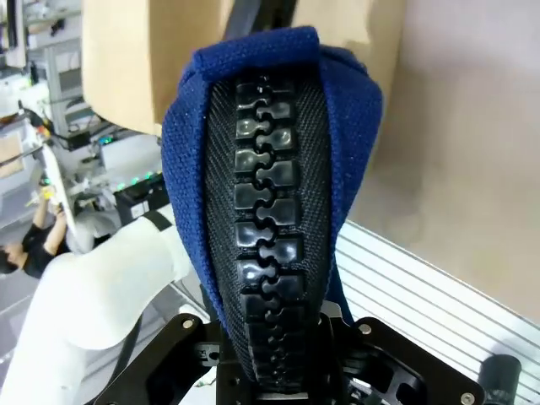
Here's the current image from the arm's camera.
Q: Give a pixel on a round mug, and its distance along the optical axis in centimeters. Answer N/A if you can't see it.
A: N/A
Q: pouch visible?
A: yes
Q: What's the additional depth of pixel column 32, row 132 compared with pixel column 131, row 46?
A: 169 cm
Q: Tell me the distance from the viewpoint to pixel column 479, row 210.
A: 19 cm
